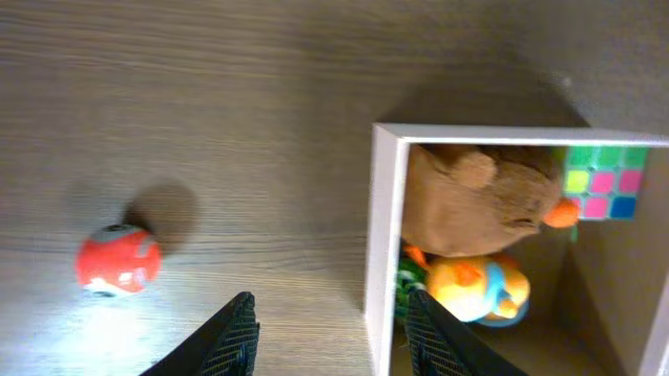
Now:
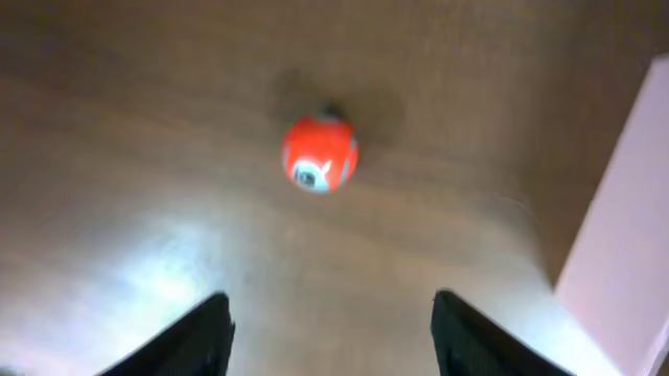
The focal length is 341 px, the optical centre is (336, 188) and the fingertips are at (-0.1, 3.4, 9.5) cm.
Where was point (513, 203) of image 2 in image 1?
[311, 256]
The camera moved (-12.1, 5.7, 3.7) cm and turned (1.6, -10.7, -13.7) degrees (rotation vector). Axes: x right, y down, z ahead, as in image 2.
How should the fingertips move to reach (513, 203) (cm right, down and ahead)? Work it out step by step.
In image 1: (311, 256)
Lens distortion: small
Corrected for the turn = (311, 256) rotated by (-1.6, 10.7, 13.7) degrees = (358, 266)
Parallax in x = 358 - 513 = -155 px
Pixels from centre = 358 - 336 = 22 px
Depth = (focal length * move right - pixels from centre * move ahead) / parallax = (341 * (-12.1) - 22 * 3.7) / (-155) = (-4126.1 - 81.4) / (-155) = -4207.5 / (-155) = 27.1 cm
Right of the camera ≈ 14.2 cm
Down from the camera ≈ 1.1 cm
Offset = (right, down, depth) - fingertips = (14.2, 1.1, 27.1) - (-0.1, 3.4, 9.5) = (14.3, -2.3, 17.6) cm
Between the fingers? no
